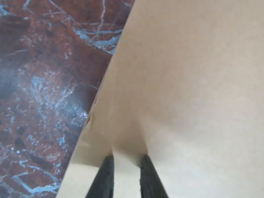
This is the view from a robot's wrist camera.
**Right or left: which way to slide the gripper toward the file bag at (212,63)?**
right

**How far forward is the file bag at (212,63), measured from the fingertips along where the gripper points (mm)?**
11

